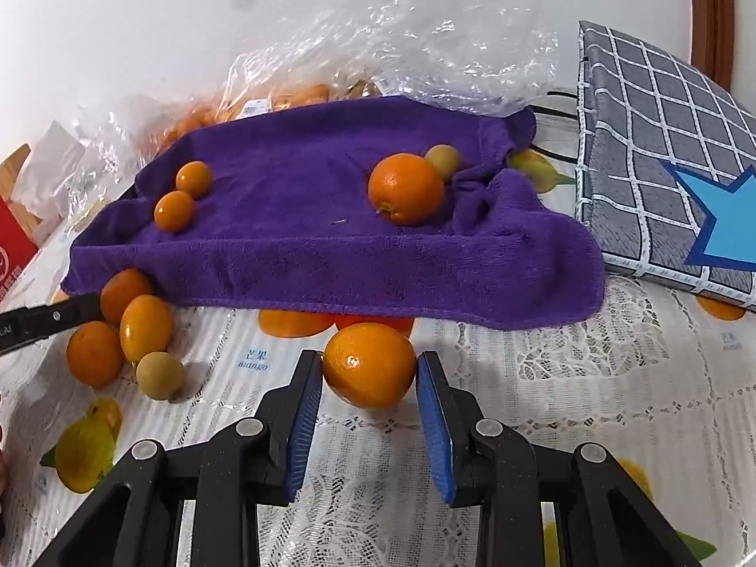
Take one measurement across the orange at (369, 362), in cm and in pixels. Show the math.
Physical size ≈ 3.0 cm
Edges: (353, 404), (384, 325)
Size in the image = √((384 − 353)² + (404 − 325)²) = 85 px
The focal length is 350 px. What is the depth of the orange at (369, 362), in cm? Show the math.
Distance = focal length × physical size / size in the image = 350 × 3.0 / 85 = 12.4 cm
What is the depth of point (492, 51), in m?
0.258
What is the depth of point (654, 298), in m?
0.138
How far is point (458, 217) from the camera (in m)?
0.195
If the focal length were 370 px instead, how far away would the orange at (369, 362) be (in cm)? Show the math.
Distance = focal length × physical size / size in the image = 370 × 3.0 / 85 = 13.1 cm
